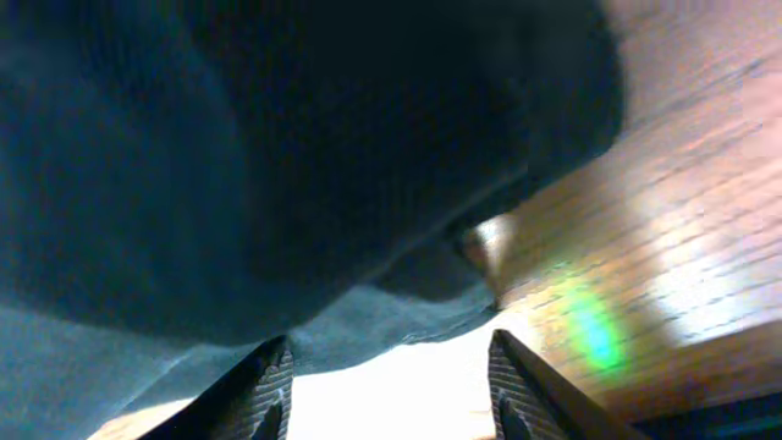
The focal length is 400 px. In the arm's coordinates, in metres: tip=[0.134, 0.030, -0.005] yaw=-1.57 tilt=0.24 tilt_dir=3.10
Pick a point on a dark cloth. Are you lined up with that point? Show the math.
Dark cloth: at (262, 148)
Spot straight below the gripper: (387, 332)
Offset right in the image ≈ -0.022 m
Offset up in the image ≈ 0.053 m
Image right, in the arm's axes = (cos(yaw), sin(yaw)) = (cos(-1.57), sin(-1.57)) = (0.001, -1.000)
Image up, in the arm's axes = (-sin(yaw), cos(yaw)) = (1.000, 0.001)
Move = offset right × image right + offset up × image up = -0.022 × (0.001, -1.000) + 0.053 × (1.000, 0.001) = (0.053, 0.022) m
New position = tip + move = (0.134, 0.030) + (0.053, 0.022) = (0.187, 0.052) m
Length of the move = √(0.053² + 0.022²) = 0.057 m
Lined up (within 0.02 m)? 0.057 ≥ 0.02, so no
